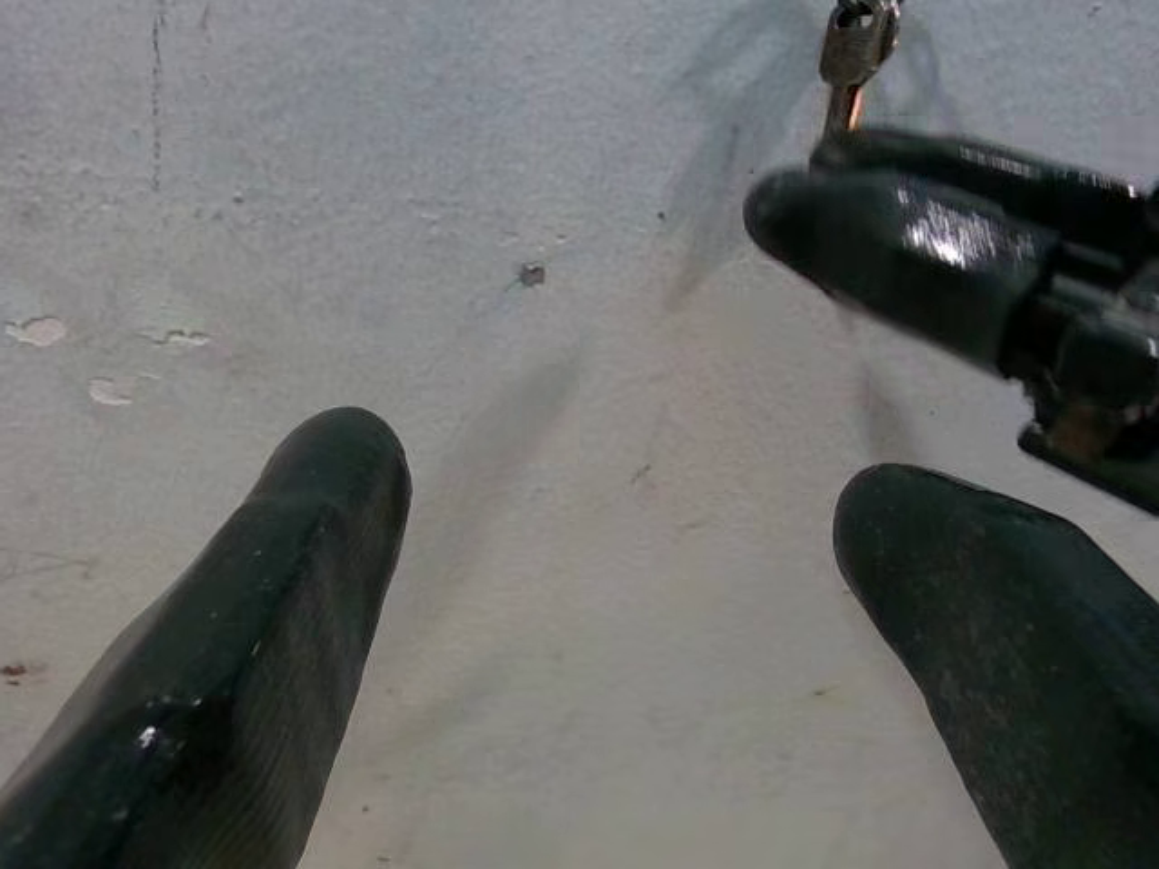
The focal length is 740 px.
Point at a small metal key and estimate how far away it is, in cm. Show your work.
Location: (846, 53)
Opposite edges: (820, 59), (875, 70)
Size in the image = sqrt((875 - 820)^2 + (70 - 59)^2) = 56 px
True size ≈ 1.6 cm
Depth = focal length * true size / size in the image = 740 * 1.6 / 56 = 21.1 cm
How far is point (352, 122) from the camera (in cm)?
20.0
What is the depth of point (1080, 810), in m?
0.06
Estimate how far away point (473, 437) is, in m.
0.25
